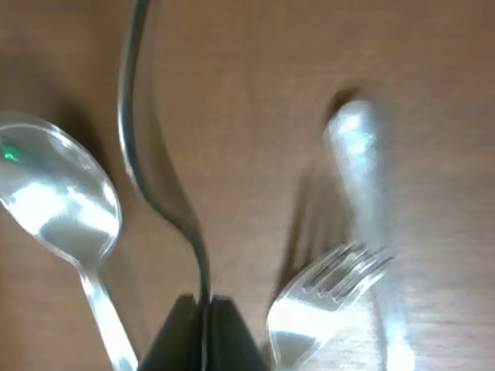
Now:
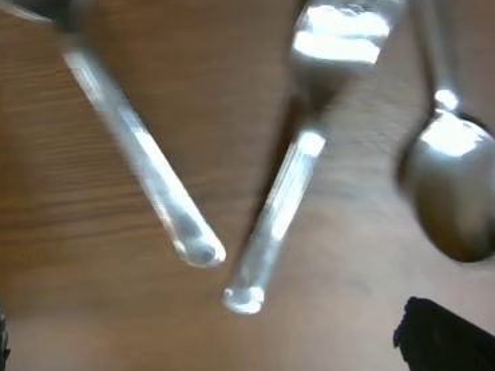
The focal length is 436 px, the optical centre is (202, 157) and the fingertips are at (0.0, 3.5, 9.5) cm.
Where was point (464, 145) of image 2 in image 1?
out of view
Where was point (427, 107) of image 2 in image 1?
out of view
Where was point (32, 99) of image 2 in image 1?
[47, 312]
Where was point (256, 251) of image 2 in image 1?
out of view
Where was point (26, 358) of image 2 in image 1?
out of view
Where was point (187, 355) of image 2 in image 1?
out of view
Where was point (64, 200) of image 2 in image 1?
out of view
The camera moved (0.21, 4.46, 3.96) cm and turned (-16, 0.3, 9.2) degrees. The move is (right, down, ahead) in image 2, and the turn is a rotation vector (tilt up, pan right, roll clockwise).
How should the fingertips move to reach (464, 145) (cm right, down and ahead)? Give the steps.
Same point in image 1: out of view, so can't triangulate
Depth ~ 17.5 cm
Right of the camera ~ 10.7 cm
Down from the camera ~ -0.5 cm
From the fingertips = (right, down, depth) - fingertips = (10.7, -0.5, 17.5) - (0.0, 3.5, 9.5) = (10.7, -4.0, 8.0) cm
Between the fingers? no
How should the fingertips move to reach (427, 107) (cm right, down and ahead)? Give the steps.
Same point in image 1: out of view, so can't triangulate
Depth ~ 16.7 cm
Right of the camera = (x - centre x) * depth / focal length = (427 - 202) * 16.7 / 436 = 8.6 cm
Down from the camera = (y - centre y) * depth / focal length = (107 - 157) * 16.7 / 436 = -1.9 cm
From the fingertips = (right, down, depth) - fingertips = (8.6, -1.9, 16.7) - (0.0, 3.5, 9.5) = (8.6, -5.4, 7.2) cm
Between the fingers? no
